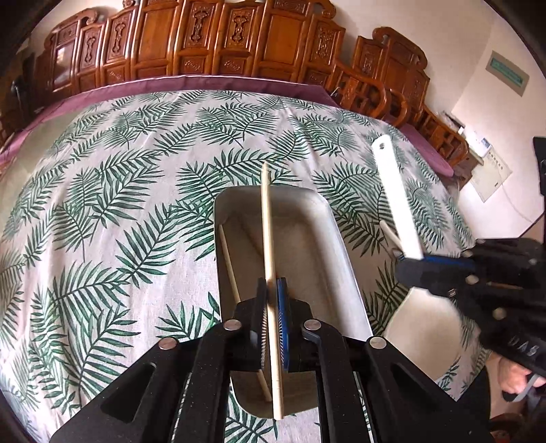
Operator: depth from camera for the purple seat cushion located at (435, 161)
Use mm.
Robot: 869 mm
